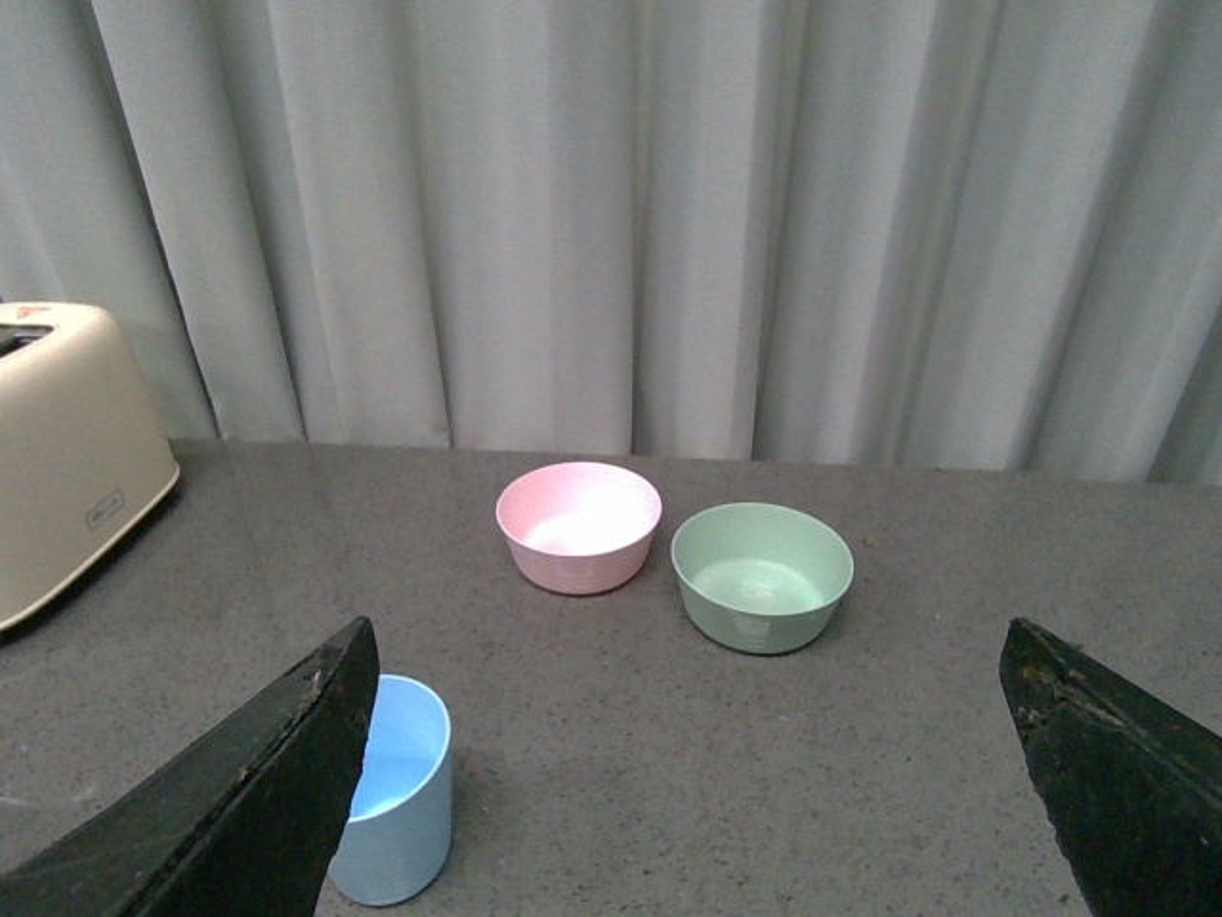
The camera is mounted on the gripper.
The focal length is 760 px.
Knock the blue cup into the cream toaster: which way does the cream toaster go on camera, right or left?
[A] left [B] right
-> A
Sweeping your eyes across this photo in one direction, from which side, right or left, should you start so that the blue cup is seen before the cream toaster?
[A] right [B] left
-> A
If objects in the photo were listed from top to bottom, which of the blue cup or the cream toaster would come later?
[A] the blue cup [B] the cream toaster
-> A
